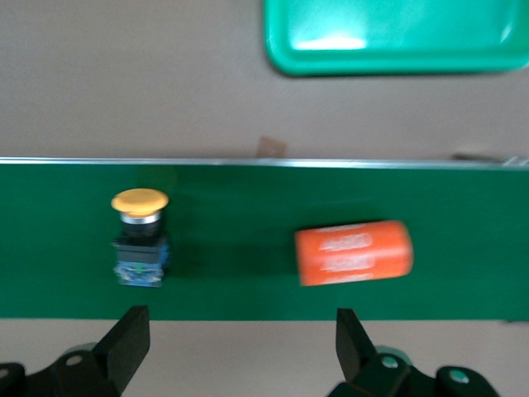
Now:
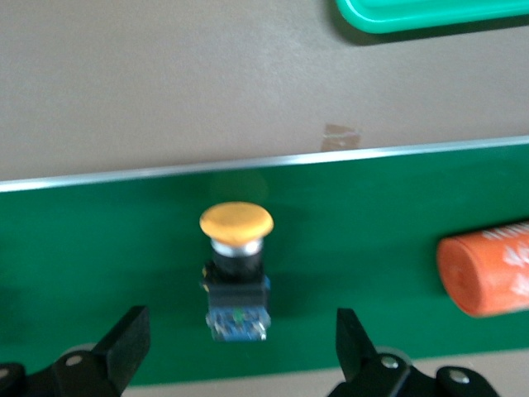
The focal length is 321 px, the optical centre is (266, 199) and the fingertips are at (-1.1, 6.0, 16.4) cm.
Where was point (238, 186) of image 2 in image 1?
[155, 177]
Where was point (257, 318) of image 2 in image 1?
[153, 271]
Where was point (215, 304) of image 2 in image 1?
[121, 259]
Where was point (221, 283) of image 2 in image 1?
[127, 244]
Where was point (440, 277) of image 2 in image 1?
[295, 259]
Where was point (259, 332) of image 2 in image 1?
[154, 281]
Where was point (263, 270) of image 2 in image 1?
[161, 239]
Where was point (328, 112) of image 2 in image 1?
[263, 128]
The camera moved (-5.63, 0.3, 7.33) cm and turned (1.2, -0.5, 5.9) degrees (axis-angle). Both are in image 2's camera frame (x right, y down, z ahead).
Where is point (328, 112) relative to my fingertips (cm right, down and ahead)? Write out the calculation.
In image 1: (263, 128)
Lens distortion: small
Corrected for the turn = (263, 128) rotated by (-1.2, 0.5, -5.9) degrees = (259, 136)
Shift in x = 259 − 328 = -69 px
Pixels from centre = 259 − 266 = -7 px
Depth = (focal length × move right − pixels from centre × move ahead) ÷ shift = (321 × (-5.63) − (-7) × 7.33) ÷ (-69) = (-1807.23 − (-51.31)) ÷ (-69) = -1755.92 ÷ (-69) = 25.4 cm
Right of the camera = (x − centre x) × depth ÷ focal length = (328 − 266) × 25.4 ÷ 321 = 4.9 cm
Down from the camera = (y − centre y) × depth ÷ focal length = (112 − 199) × 25.4 ÷ 321 = -6.9 cm
Offset = (right, down, depth) − fingertips = (4.9, -6.9, 25.4) − (-1.1, 6.0, 16.4) = (6.0, -12.9, 9.0) cm
Between the fingers? no
